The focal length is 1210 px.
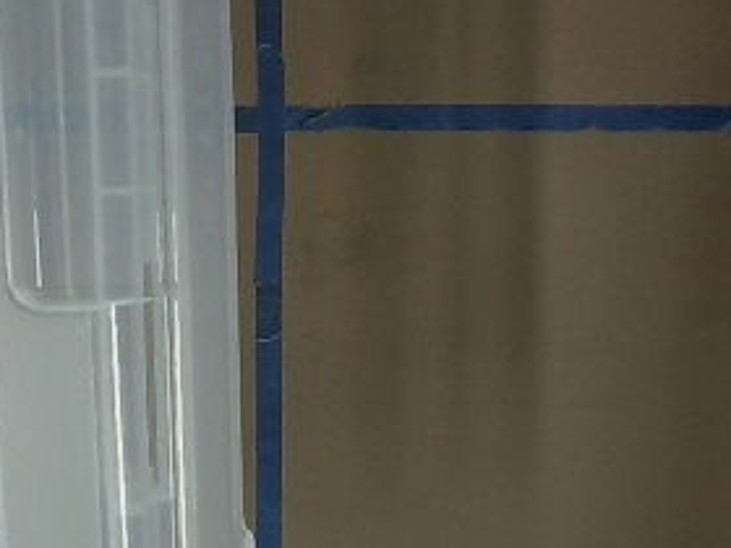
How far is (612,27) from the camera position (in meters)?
0.467

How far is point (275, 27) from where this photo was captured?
0.454 meters

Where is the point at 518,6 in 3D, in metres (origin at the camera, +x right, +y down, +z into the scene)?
(0.056, -0.099, 0.463)

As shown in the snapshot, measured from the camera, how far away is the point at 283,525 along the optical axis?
1.557ft

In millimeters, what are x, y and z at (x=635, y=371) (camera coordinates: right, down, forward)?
(105, 39, 482)

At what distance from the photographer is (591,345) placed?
0.479 metres

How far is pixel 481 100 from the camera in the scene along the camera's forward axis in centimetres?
46.5

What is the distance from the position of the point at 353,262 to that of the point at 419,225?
0.028 meters

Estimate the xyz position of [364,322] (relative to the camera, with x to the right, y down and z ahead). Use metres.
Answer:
(-0.001, 0.019, 0.469)

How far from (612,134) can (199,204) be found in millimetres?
227

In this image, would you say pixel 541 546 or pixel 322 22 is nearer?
pixel 322 22

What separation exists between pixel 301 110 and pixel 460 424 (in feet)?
0.446

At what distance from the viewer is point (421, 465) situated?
1.566 feet

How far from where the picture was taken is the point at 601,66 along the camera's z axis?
468mm

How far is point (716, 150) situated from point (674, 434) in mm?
111

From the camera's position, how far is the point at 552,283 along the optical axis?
1.557ft

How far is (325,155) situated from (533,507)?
0.532 feet

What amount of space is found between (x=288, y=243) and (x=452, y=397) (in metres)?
0.088

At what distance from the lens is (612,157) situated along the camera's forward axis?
472 mm
